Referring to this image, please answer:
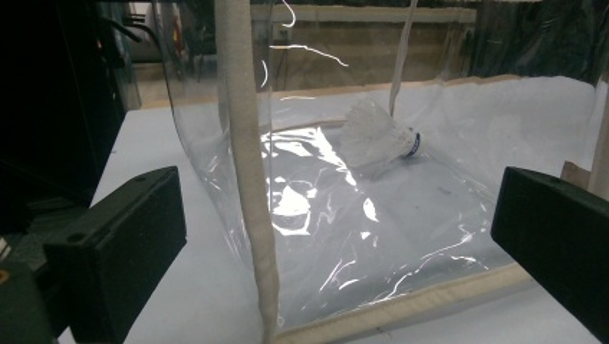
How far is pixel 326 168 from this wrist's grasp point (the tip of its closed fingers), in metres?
0.177

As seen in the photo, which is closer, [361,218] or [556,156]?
[361,218]

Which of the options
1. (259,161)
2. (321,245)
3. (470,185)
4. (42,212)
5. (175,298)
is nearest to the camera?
(259,161)

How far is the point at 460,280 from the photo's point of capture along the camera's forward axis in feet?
0.577

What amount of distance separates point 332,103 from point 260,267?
35.4 centimetres

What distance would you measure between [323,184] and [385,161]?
76 millimetres

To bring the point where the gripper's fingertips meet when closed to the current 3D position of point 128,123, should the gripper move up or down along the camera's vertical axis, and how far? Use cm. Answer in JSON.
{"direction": "up", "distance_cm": 5.8}

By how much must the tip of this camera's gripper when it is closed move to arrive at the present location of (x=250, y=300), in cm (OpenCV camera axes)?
(-3.9, 6.7, 5.7)

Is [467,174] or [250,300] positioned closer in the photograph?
[250,300]

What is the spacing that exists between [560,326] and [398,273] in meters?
0.083

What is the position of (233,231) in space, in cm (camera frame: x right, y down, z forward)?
(-4.7, 3.9, 20.7)

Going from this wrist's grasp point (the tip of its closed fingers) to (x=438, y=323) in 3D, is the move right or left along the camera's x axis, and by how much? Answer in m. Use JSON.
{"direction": "right", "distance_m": 0.059}

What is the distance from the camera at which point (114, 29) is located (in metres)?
1.123

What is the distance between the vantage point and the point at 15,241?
0.954 metres

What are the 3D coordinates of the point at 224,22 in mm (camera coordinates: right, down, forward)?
(-27, -51, 105)

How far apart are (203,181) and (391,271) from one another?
152 millimetres

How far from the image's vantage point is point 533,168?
0.312 metres

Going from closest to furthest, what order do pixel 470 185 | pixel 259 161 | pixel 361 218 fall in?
1. pixel 259 161
2. pixel 361 218
3. pixel 470 185

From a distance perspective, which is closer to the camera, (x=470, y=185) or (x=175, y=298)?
(x=175, y=298)

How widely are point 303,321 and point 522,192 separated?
4.67 inches

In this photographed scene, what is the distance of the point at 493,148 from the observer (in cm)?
34.5

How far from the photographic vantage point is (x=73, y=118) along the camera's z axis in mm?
962

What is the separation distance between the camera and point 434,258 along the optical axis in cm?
19.7

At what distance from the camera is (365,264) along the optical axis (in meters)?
0.191

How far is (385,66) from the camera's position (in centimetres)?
59.9

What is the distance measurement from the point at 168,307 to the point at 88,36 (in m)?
1.037

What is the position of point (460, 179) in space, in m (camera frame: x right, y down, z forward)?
(0.141, 0.007, 0.281)
